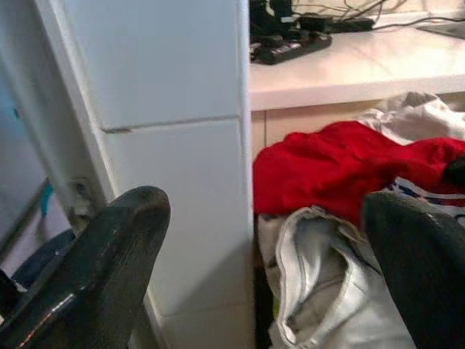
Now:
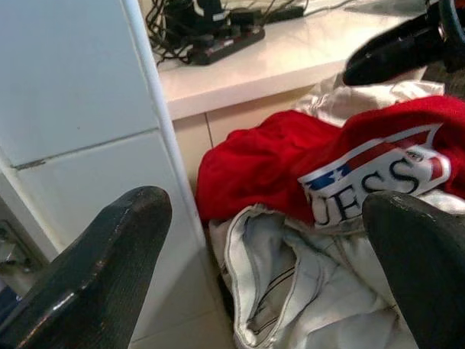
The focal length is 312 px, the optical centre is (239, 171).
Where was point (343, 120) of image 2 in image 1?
[408, 140]
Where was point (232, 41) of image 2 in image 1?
[299, 45]
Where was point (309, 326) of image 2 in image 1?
[352, 336]
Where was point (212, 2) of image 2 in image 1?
[284, 4]
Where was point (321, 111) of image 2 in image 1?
[385, 127]
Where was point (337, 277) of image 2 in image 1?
[385, 294]
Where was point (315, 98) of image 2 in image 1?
[381, 113]
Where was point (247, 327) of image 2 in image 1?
[287, 324]
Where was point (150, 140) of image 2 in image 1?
[227, 126]
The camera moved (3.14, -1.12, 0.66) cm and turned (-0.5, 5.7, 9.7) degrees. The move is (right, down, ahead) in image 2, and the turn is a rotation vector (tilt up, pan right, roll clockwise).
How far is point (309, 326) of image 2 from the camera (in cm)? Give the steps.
Same point in image 1: (352, 336)
Lens distortion: small
With the camera's turn undone = (352, 336) rotated by (0.5, -5.7, -9.7) degrees = (342, 309)
Parallax in x = 342 - 309 = 33 px
Pixels from centre = 342 - 239 = 103 px
Depth = (focal length * move right - pixels from centre * move ahead) / parallax = (312 * 3.14 - 103 * 0.66) / 33 = (979.68 - 67.98) / 33 = 911.7 / 33 = 27.6 cm
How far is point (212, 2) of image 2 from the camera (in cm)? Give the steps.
Same point in image 1: (284, 4)
Lens distortion: small
With the camera's turn undone = (284, 4) rotated by (0.5, -5.7, -9.7) degrees = (224, -1)
Parallax in x = 224 - 212 = 12 px
Pixels from centre = 224 - 239 = -15 px
Depth = (focal length * move right - pixels from centre * move ahead) / parallax = (312 * 3.14 - (-15) * 0.66) / 12 = (979.68 - (-9.9)) / 12 = 989.58 / 12 = 82.5 cm
